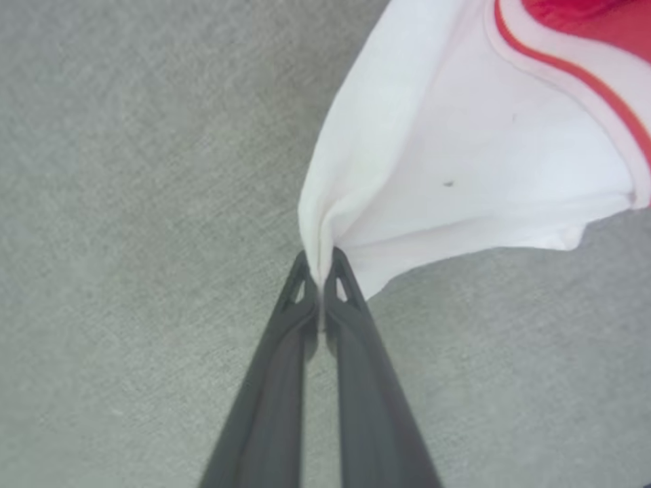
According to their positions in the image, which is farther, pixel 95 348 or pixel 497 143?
pixel 95 348

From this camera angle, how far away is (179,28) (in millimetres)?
128

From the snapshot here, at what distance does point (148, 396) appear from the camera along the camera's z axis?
174mm

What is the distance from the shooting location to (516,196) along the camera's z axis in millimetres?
123

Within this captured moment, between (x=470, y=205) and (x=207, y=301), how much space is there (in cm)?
12.1

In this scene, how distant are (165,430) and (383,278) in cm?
14.4

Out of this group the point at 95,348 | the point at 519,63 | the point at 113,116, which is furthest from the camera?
the point at 95,348

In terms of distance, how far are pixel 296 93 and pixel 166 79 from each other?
5.4 cm

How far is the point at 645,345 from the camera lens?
0.142m

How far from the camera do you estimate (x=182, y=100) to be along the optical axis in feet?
0.440

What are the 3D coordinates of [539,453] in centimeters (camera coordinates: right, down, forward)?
(11.1, 11.0, 16.7)

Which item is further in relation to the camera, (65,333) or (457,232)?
(65,333)

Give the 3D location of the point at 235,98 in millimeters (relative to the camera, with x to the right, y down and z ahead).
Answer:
(-36, -58, 131)

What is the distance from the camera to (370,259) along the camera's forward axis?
0.130m

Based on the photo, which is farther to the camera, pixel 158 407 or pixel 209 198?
pixel 158 407

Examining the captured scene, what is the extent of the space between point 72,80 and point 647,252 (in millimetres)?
255

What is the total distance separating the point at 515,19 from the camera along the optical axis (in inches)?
4.38

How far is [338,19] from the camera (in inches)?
4.69

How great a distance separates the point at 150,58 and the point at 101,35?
0.025 meters

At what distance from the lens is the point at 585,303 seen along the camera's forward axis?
13.7 centimetres

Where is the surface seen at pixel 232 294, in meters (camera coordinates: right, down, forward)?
(-0.042, 0.023, 0.151)

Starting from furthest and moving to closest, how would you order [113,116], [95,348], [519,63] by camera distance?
[95,348] → [113,116] → [519,63]

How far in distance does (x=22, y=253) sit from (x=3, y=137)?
0.184 ft
